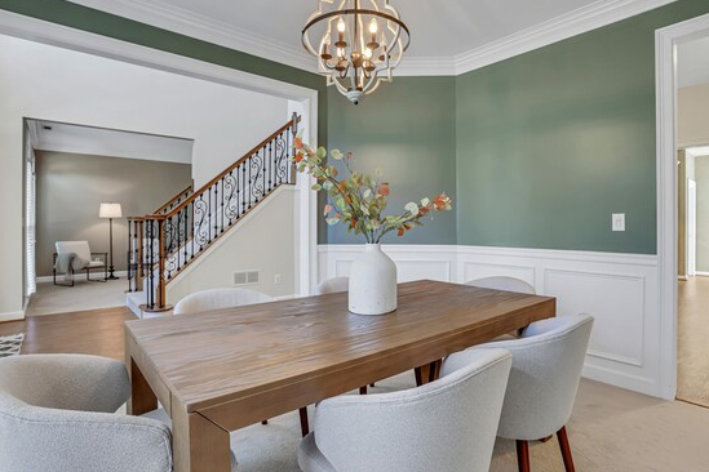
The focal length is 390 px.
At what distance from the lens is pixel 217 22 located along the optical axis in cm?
308

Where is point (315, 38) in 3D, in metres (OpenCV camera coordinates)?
(-0.34, -1.74, 3.35)

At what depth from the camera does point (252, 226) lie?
17.1ft

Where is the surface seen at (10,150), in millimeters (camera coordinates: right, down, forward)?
(-4131, -1039, 4773)

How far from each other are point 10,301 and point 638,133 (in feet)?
21.7

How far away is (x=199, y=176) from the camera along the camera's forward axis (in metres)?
6.66

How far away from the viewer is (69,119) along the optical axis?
5322 millimetres

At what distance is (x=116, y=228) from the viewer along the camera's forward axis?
28.9ft

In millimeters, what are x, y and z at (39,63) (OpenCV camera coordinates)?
(-4053, -2226, 5068)

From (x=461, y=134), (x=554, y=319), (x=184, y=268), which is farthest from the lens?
(x=184, y=268)

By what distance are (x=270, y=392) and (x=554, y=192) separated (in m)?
2.92

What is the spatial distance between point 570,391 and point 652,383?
174 centimetres

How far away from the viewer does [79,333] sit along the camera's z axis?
4.16 meters

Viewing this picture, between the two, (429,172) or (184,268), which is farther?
(184,268)

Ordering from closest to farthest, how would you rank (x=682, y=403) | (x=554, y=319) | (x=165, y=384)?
1. (x=165, y=384)
2. (x=554, y=319)
3. (x=682, y=403)

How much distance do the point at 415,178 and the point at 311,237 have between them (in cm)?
119

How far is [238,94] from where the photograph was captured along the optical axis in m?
6.90

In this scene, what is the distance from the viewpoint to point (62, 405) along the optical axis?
1300mm

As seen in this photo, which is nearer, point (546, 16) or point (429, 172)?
point (546, 16)

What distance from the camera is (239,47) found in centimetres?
328

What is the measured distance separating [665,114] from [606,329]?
1572mm

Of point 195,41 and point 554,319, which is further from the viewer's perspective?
point 195,41

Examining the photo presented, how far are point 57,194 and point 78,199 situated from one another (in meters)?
0.35
